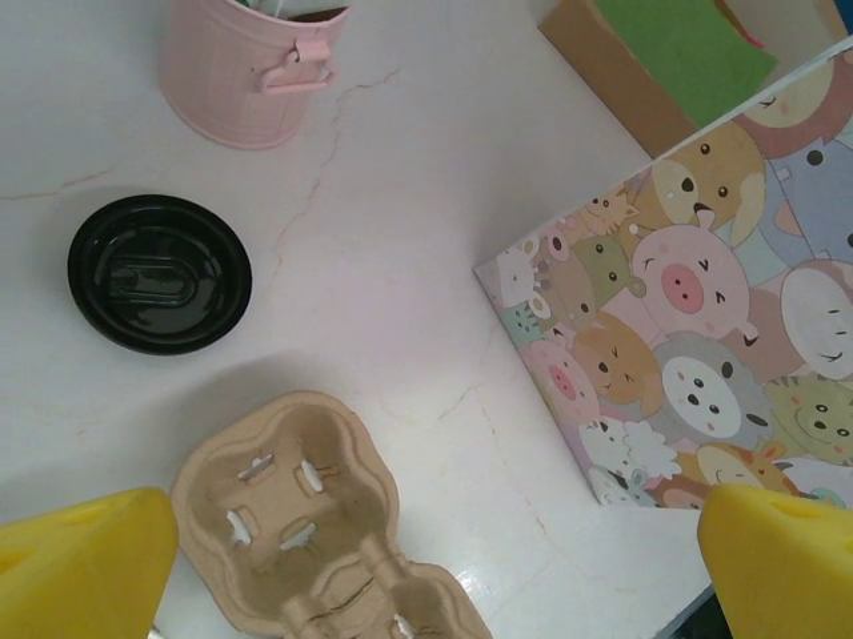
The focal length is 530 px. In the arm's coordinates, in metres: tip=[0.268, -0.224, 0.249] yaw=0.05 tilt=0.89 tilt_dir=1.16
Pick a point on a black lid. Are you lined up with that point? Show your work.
Black lid: at (157, 266)
Going straight down, the gripper lands at: (235, 501)
Gap right in the picture ≈ -0.056 m
Gap up in the picture ≈ 0.125 m
Picture right, in the arm's axes = (cos(yaw), sin(yaw)) = (cos(0.05), sin(0.05)) = (0.999, 0.050)
Picture up, in the arm's axes = (-sin(yaw), cos(yaw)) = (-0.050, 0.999)
Move = gap right × picture right + gap up × picture up = -0.056 × (0.999, 0.050) + 0.125 × (-0.050, 0.999) = (-0.062, 0.122) m
New position = tip + move = (0.268, -0.224) + (-0.062, 0.122) = (0.206, -0.102) m
Distance to move = √((-0.062)² + 0.122²) = 0.137 m
Lined up (within 0.02 m)? 0.137 ≥ 0.02, so no
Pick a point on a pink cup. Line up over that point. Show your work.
Pink cup: at (241, 73)
Going straight down, the gripper lands at: (235, 501)
Gap right in the picture ≈ -0.030 m
Gap up in the picture ≈ 0.217 m
Picture right, in the arm's axes = (cos(yaw), sin(yaw)) = (cos(0.05), sin(0.05)) = (0.999, 0.050)
Picture up, in the arm's axes = (-sin(yaw), cos(yaw)) = (-0.050, 0.999)
Move = gap right × picture right + gap up × picture up = -0.030 × (0.999, 0.050) + 0.217 × (-0.050, 0.999) = (-0.041, 0.215) m
New position = tip + move = (0.268, -0.224) + (-0.041, 0.215) = (0.227, -0.009) m
Distance to move = √((-0.041)² + 0.215²) = 0.219 m
Already lined up (within 0.02 m)? 0.219 ≥ 0.02, so no
